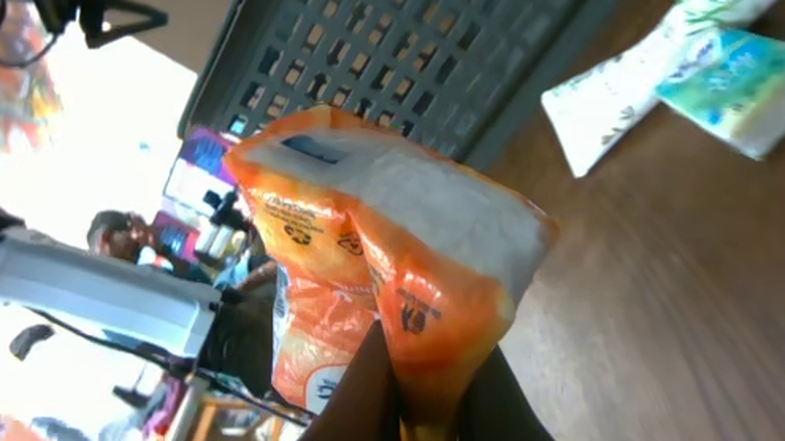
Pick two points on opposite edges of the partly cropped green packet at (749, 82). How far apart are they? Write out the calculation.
True size ~ 5.3 cm
Endpoints: (713, 132), (780, 42)
Size in the image = sqrt((780 - 713)**2 + (132 - 42)**2) = 112 px
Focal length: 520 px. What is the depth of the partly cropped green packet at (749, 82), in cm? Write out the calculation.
Depth = focal length * true size / size in the image = 520 * 5.3 / 112 = 24.6 cm
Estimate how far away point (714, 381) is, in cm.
21.8
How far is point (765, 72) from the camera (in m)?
0.243
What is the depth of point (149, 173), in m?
2.480
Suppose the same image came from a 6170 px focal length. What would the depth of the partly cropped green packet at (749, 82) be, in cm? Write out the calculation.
Depth = focal length * true size / size in the image = 6170 * 5.3 / 112 = 292.0 cm
